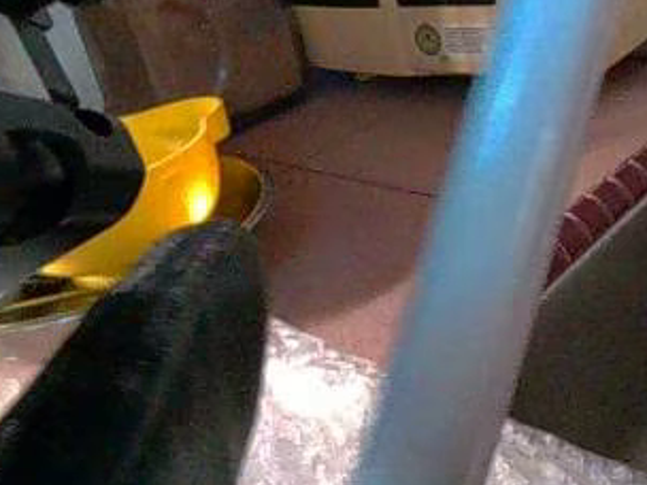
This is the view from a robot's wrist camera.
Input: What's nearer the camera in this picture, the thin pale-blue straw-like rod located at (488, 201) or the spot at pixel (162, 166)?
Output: the thin pale-blue straw-like rod located at (488, 201)
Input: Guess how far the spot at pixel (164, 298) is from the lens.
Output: 8.3 centimetres
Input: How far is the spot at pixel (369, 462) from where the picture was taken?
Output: 4.8 centimetres
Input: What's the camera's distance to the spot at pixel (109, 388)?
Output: 7.1 centimetres
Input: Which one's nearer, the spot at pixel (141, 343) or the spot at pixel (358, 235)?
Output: the spot at pixel (141, 343)
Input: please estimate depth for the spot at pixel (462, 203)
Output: 4.6 centimetres
